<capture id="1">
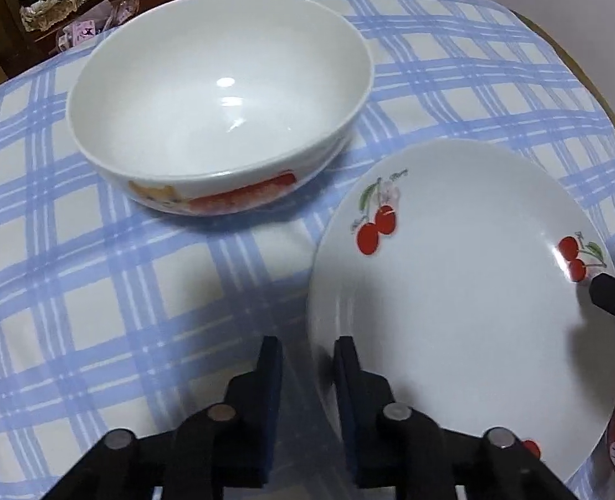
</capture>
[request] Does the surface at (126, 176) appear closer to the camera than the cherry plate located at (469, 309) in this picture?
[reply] yep
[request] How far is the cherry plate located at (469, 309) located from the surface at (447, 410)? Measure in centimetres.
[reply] 5.2 cm
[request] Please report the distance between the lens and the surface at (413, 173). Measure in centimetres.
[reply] 16.0 cm
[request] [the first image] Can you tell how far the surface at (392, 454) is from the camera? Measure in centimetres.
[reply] 6.6 cm
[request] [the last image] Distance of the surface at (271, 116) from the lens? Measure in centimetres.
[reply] 17.4 cm
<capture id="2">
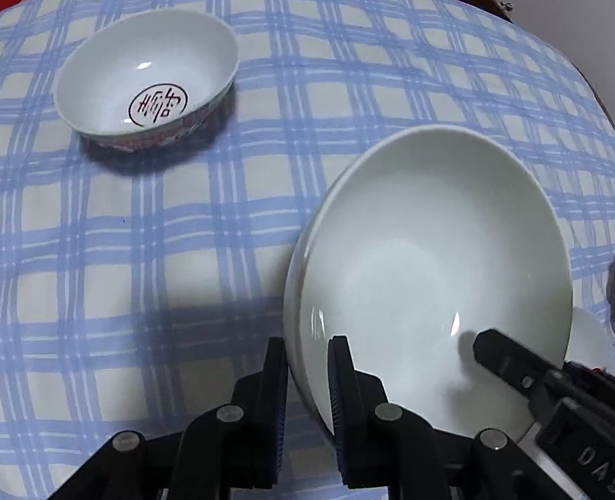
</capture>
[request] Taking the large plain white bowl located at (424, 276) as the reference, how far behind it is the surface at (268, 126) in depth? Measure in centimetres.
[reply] 4.6 cm
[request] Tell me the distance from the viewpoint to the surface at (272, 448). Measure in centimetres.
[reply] 6.9 cm
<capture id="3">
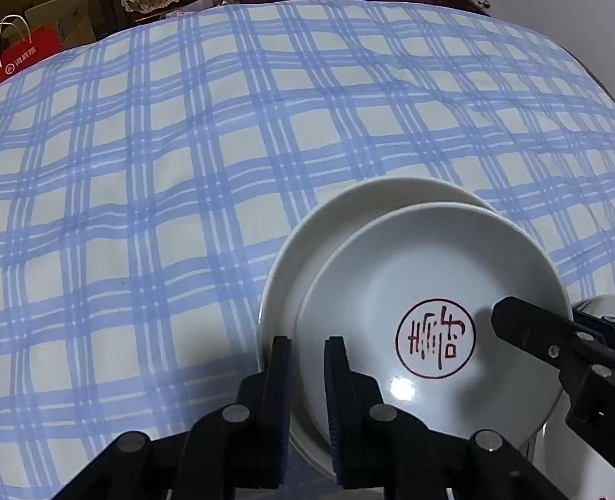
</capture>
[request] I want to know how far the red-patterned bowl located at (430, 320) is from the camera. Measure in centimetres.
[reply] 14.4 cm
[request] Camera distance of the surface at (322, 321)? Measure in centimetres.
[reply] 13.3 cm
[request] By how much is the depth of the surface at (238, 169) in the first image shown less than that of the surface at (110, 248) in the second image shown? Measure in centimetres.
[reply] 6.9 cm
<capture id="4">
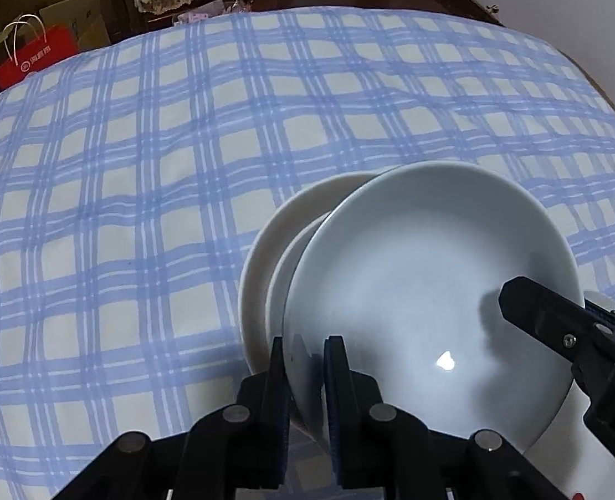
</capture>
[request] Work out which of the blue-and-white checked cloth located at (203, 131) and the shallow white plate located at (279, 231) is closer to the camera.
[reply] the shallow white plate
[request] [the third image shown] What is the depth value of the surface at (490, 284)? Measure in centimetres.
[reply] 13.9 cm
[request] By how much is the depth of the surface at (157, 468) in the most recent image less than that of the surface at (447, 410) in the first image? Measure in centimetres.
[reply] 7.8 cm
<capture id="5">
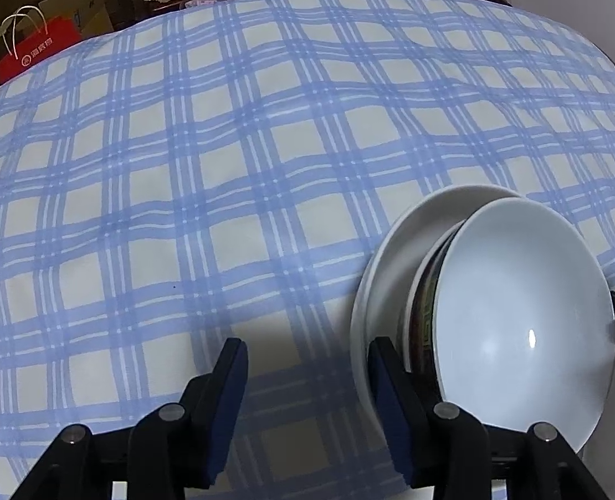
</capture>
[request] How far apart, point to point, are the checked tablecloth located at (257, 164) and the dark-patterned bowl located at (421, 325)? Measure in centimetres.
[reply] 14.2 cm
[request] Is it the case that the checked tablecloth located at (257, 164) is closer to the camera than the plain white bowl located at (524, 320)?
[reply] nope
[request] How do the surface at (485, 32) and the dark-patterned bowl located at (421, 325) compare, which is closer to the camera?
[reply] the dark-patterned bowl located at (421, 325)
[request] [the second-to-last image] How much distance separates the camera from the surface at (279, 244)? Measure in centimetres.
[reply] 15.3 cm
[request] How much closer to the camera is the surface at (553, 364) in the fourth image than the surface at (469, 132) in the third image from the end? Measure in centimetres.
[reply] 13.1 cm
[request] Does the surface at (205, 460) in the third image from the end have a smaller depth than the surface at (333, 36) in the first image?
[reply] yep
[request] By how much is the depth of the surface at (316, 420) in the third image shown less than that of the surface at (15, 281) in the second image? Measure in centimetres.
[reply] 2.0 cm
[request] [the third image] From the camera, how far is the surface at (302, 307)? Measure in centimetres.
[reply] 13.0 cm
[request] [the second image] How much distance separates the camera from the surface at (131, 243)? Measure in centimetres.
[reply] 17.3 cm
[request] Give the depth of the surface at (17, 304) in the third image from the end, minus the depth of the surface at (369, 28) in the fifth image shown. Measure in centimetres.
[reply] -10.2 cm
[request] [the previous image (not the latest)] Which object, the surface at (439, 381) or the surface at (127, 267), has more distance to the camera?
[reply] the surface at (127, 267)
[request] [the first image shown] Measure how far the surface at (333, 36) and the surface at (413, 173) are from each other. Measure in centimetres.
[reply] 7.9 cm
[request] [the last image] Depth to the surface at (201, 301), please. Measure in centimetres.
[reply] 17.0 cm
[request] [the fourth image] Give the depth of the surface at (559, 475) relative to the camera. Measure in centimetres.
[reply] 15.4 cm
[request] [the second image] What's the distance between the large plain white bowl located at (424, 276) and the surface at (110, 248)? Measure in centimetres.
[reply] 17.0 cm
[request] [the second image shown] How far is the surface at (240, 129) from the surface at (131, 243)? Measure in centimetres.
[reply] 9.7 cm
